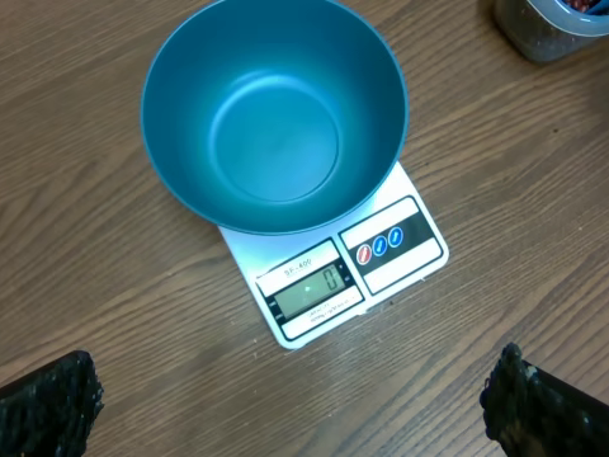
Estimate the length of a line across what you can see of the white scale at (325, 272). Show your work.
Real span ≈ 15.1 cm
Edge pixels: (252, 291), (424, 206)
Span in the image = √((424 − 252)² + (291 − 206)²) = 192 px
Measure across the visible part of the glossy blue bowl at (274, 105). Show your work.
Real span ≈ 16.7 cm
Edge pixels: (141, 117), (407, 117)
Span in the image = 407 − 141 = 266 px
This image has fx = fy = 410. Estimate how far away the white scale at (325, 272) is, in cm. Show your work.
Distance = focal length × real span / span in the image = 410 × 15.1 / 192 = 32.2 cm
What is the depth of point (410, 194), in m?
0.330
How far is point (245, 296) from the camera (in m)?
0.332
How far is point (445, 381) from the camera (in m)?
0.319
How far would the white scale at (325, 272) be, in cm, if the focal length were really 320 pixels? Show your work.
Distance = focal length × real span / span in the image = 320 × 15.1 / 192 = 25.2 cm
